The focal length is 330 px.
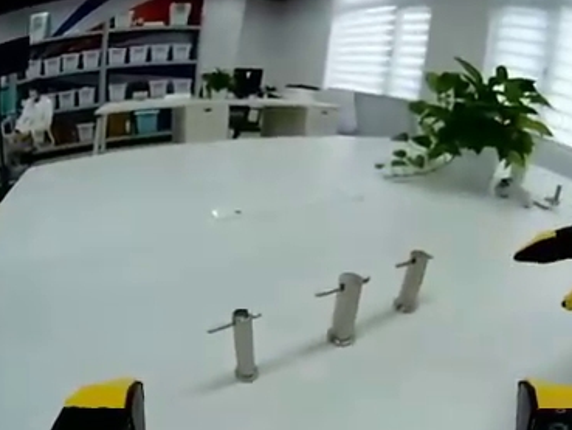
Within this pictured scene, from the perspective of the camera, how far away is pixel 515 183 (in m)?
0.76

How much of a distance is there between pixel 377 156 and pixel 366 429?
37.70 inches

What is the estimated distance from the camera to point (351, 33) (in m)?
3.75

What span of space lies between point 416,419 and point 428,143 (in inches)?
29.16

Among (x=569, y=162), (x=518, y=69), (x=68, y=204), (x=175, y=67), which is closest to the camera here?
(x=68, y=204)

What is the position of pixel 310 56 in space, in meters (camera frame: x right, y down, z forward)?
(0.320, -2.396, 4.543)

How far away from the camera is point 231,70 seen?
343.1 centimetres

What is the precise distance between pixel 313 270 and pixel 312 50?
4.86 metres

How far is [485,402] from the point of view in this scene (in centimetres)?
20.0

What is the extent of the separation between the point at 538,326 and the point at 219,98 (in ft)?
10.98

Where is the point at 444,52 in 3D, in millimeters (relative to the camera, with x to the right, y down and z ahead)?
(1415, -1560, 2531)

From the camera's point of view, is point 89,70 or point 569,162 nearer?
point 569,162

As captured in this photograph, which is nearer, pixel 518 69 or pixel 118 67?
pixel 518 69

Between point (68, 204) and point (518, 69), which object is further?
point (518, 69)

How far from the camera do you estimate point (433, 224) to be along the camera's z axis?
544 mm

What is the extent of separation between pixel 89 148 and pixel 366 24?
417.3 cm

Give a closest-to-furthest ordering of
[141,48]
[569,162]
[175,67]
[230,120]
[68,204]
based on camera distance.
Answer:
[68,204]
[569,162]
[230,120]
[141,48]
[175,67]

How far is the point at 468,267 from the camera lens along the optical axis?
407mm

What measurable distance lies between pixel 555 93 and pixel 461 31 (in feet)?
3.48

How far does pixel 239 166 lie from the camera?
782mm

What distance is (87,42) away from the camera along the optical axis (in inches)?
149.48

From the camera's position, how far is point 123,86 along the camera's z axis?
4.18m

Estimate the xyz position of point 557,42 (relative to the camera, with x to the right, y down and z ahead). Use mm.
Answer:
(1982, -1393, 1586)
